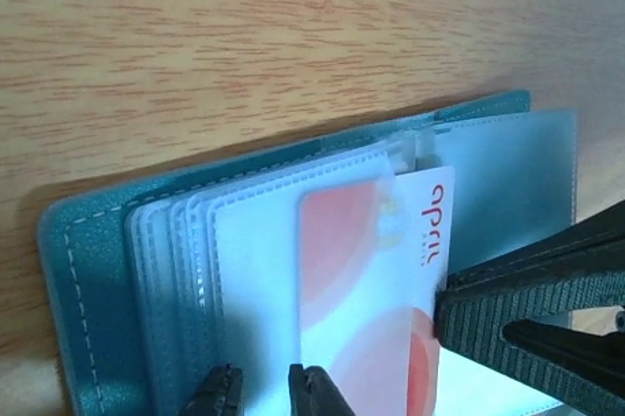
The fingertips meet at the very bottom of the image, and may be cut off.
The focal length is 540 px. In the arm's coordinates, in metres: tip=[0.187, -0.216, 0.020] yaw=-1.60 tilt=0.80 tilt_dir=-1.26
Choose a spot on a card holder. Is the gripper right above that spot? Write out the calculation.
Card holder: pixel (92, 295)
Where the gripper would land: (248, 385)
Gap right in the image ≈ -0.027 m
Gap up in the image ≈ 0.023 m
Image right, in the arm's axes = (cos(yaw), sin(yaw)) = (cos(-1.60), sin(-1.60)) = (-0.029, -1.000)
Image up, in the arm's axes = (-sin(yaw), cos(yaw)) = (1.000, -0.029)
Move = gap right * image right + gap up * image up = -0.027 * (-0.029, -1.000) + 0.023 * (1.000, -0.029) = (0.024, 0.026) m
Target = tip + move = (0.187, -0.216) + (0.024, 0.026) = (0.211, -0.190) m
Distance to move = sqrt(0.024^2 + 0.026^2) = 0.035 m
Lined up (within 0.02 m)? 0.035 >= 0.02, so no
